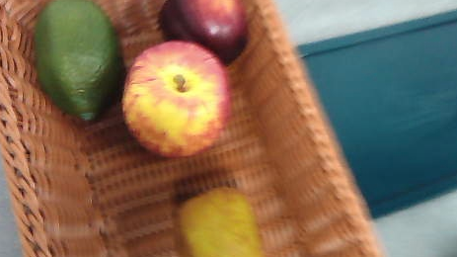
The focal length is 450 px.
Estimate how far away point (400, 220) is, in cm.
36.6
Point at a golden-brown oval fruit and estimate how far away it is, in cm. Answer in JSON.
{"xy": [219, 238], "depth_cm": 27.3}
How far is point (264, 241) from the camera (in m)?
0.33
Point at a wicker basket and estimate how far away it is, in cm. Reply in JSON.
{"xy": [95, 199], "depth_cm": 31.4}
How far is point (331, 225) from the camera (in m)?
0.31
